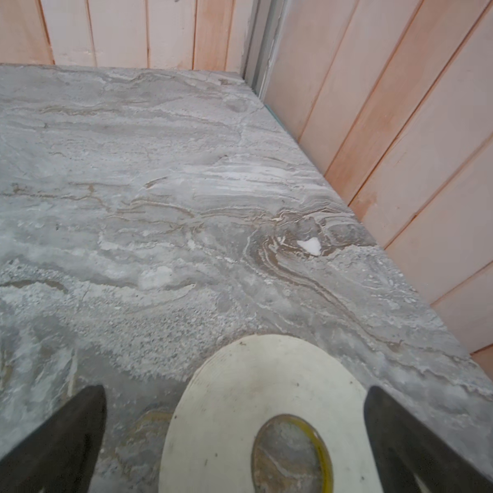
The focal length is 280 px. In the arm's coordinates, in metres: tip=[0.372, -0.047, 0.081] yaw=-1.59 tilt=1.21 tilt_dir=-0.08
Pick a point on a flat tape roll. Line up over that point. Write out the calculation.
Flat tape roll: at (239, 384)
Going straight down, the gripper lands at: (217, 434)
Gap right in the picture ~ 0.012 m
Gap up in the picture ~ 0.023 m
Picture right, in the arm's axes = (cos(yaw), sin(yaw)) = (cos(-1.59), sin(-1.59)) = (-0.019, -1.000)
Picture up, in the arm's axes = (-sin(yaw), cos(yaw)) = (1.000, -0.019)
Move = gap right * picture right + gap up * picture up = 0.012 * (-0.019, -1.000) + 0.023 * (1.000, -0.019) = (0.023, -0.012) m
Target = tip + move = (0.372, -0.047) + (0.023, -0.012) = (0.395, -0.059) m
Distance to move = sqrt(0.023**2 + (-0.012)**2) = 0.026 m
Lined up already (within 0.02 m)? 0.026 >= 0.02, so no
